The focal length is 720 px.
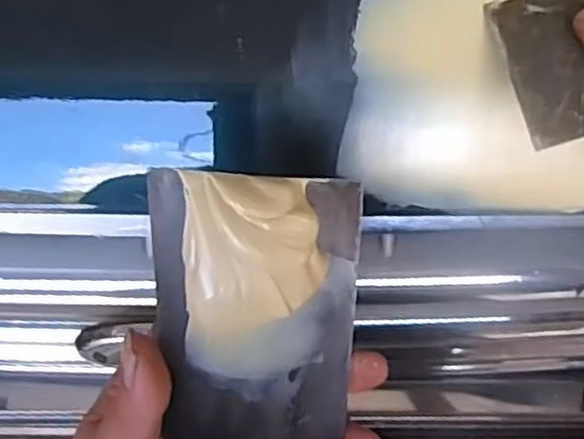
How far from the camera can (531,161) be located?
301 mm

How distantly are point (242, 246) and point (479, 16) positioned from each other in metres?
0.14

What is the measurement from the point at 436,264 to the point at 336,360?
16.7 cm

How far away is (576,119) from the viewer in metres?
0.25

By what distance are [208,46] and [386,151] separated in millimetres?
86

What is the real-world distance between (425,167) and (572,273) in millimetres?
183

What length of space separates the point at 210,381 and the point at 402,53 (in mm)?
152

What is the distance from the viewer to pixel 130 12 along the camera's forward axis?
303 millimetres

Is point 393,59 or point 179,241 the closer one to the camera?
point 179,241

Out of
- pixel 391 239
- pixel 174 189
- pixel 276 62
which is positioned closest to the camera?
pixel 174 189

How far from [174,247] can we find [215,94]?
82 mm

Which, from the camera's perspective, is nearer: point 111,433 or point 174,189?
point 174,189

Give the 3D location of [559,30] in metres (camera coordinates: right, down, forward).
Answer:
(0.105, -0.074, 0.278)

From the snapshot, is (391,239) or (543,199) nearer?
(543,199)

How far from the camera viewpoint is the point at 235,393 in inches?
11.16

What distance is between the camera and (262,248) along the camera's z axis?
0.24 meters

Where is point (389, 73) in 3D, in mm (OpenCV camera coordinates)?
(40, -60, 295)

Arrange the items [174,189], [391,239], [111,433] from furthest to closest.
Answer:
[391,239] > [111,433] > [174,189]

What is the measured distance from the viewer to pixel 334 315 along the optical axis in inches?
10.92

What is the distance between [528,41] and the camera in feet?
0.91

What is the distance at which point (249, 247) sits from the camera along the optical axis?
0.24 metres

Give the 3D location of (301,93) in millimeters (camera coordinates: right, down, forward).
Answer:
(4, -52, 297)

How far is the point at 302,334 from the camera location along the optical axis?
0.913ft
